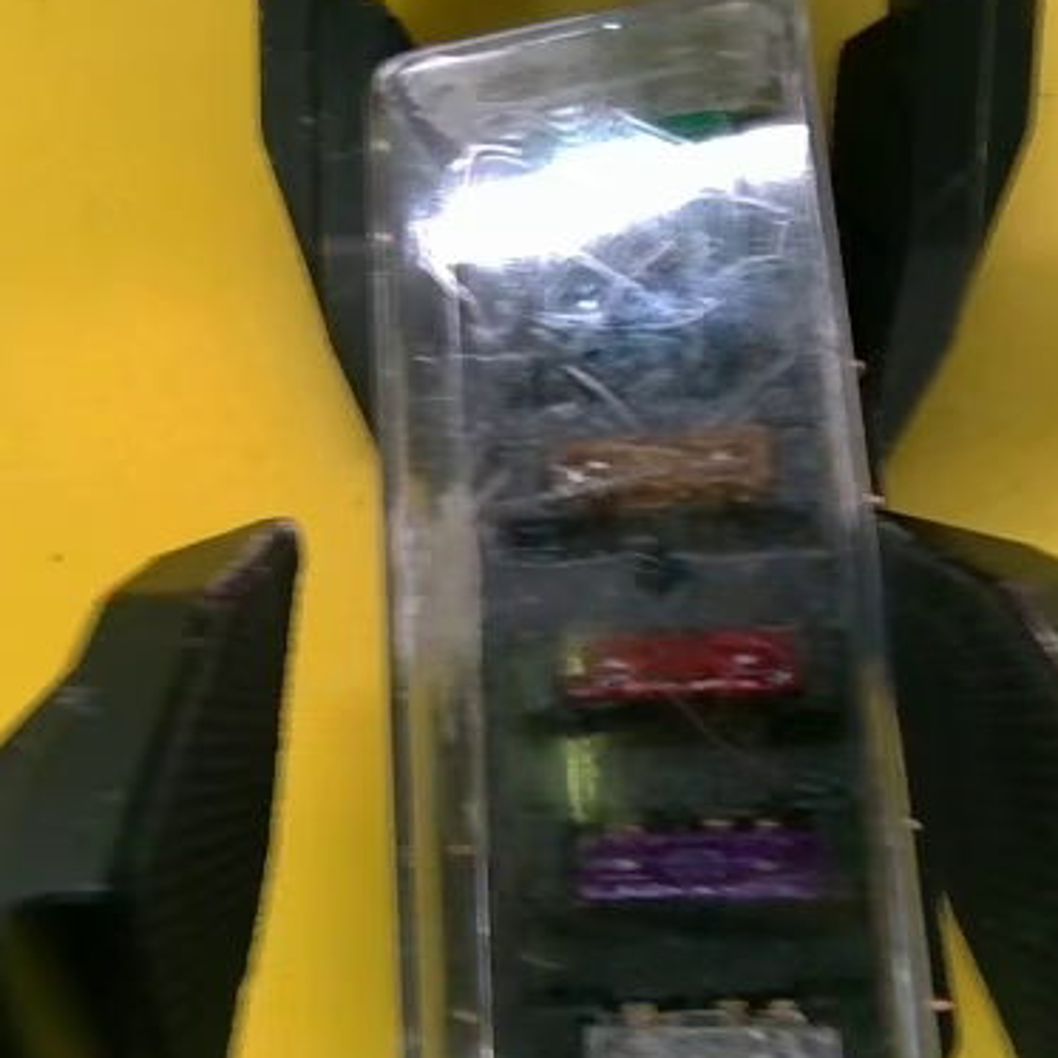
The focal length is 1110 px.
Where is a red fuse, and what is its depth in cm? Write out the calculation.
Location: (724, 665)
Endpoints: (567, 674), (797, 660)
Size in pixels = √((797 - 567)² + (674 - 660)²) = 230 px
Actual size ≈ 1.9 cm
Depth = focal length · actual size / size in pixels = 1110 · 1.9 / 230 = 9.2 cm
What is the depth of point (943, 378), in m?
0.120
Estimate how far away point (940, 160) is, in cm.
10.7
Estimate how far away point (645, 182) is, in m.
0.104
